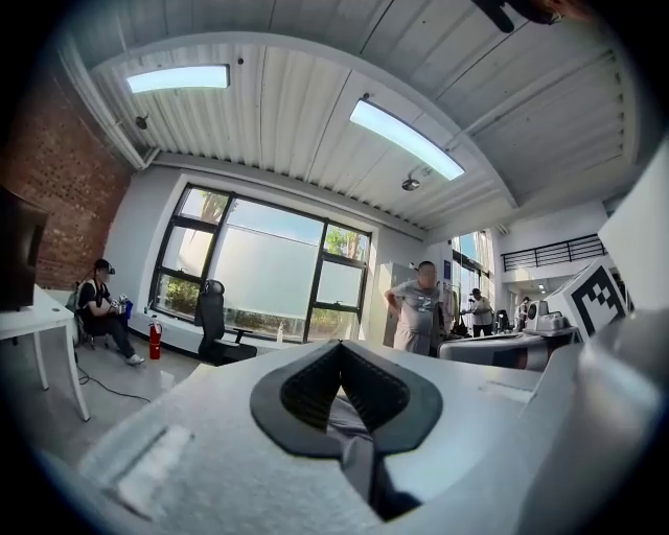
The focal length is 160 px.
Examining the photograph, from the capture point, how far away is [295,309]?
2363mm

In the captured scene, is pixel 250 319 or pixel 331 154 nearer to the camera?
pixel 331 154

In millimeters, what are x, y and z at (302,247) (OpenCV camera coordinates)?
(-551, -269, 2541)

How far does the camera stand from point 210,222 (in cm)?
205.0

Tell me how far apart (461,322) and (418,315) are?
9.210 feet

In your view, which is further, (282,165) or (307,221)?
(307,221)

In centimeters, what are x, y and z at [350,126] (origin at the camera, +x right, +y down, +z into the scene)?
(14.4, -135.9, 127.0)

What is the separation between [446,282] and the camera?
310.3 centimetres

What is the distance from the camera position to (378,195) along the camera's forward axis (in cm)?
231.8

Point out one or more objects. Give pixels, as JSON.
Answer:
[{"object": "grey garment", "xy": [345, 426]}]

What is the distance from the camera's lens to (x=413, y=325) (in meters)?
1.44

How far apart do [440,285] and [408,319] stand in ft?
6.24

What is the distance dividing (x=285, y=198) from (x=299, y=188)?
252mm

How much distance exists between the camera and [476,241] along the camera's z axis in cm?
471.9

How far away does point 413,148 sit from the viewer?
3.448 ft

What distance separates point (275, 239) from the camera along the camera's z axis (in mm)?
2407

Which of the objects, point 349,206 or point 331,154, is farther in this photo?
point 349,206

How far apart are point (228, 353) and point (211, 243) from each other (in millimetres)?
1603
